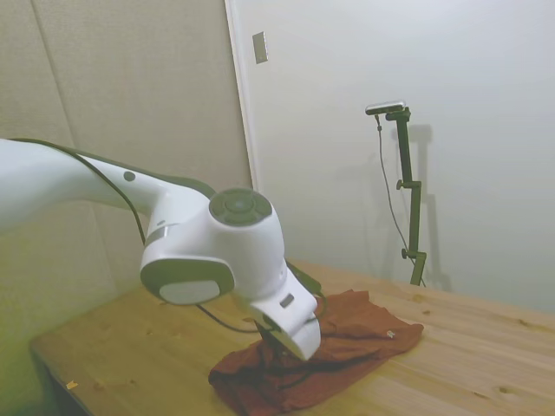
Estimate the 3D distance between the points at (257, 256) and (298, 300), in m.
0.111
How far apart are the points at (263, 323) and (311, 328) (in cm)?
9.5
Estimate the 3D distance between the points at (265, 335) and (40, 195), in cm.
40.0
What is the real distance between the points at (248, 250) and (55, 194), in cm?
22.2
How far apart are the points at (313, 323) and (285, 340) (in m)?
0.058
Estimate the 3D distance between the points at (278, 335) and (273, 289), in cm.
10.7
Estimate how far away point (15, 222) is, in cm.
33.9
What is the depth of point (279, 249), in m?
0.418
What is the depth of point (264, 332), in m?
0.580
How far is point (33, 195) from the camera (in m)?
0.343
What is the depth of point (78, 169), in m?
0.398
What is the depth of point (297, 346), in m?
0.457
